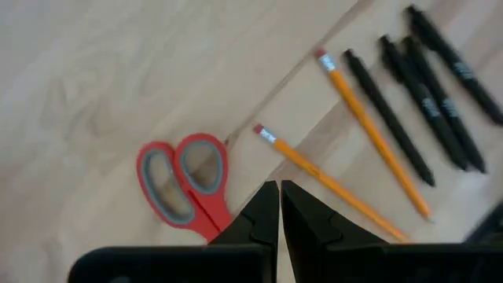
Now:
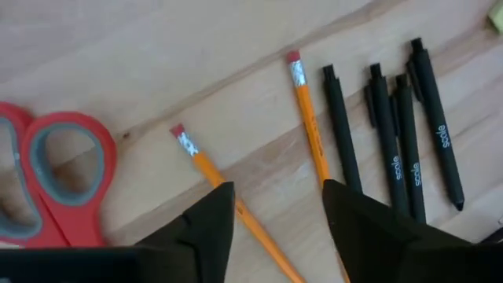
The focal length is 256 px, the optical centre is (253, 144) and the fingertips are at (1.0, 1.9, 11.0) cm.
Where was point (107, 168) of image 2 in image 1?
[224, 164]
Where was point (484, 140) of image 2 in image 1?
out of view
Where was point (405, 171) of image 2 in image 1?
[440, 107]
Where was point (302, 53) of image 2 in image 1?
[326, 48]
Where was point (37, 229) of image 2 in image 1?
[193, 215]
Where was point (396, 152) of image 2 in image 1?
[424, 95]
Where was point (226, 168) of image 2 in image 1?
[297, 146]
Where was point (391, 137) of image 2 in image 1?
[415, 86]
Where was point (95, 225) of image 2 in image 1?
[225, 205]
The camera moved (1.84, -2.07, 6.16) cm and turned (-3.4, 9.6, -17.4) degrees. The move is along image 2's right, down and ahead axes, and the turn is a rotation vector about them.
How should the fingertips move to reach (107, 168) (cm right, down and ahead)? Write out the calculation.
In image 1: (224, 164)
Lens distortion: small
With the camera's turn undone = (224, 164) rotated by (3.4, -9.6, 17.4) degrees = (177, 133)
Shift in x = 177 - 107 = 70 px
Pixels from centre = 177 - 253 = -76 px
Depth = (focal length * move right - pixels from centre * move ahead) / shift = (256 * 1.84 - (-76) * 6.16) / 70 = (471.04 - (-468.16)) / 70 = 939.2 / 70 = 13.4 cm
Right of the camera ~ -7.8 cm
Down from the camera ~ 1.3 cm
Offset = (right, down, depth) - fingertips = (-7.8, 1.3, 13.4) - (1.0, 1.9, 11.0) = (-8.8, -0.6, 2.4) cm
Would closing now pinch that exact spot? no
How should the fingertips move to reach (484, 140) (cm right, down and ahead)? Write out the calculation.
In image 1: out of view, so can't triangulate
Estimated depth ~ 21.1 cm
Right of the camera ~ 19.3 cm
Down from the camera ~ -0.3 cm
Offset = (right, down, depth) - fingertips = (19.3, -0.3, 21.1) - (1.0, 1.9, 11.0) = (18.3, -2.2, 10.1) cm
Would closing now pinch that exact spot? no
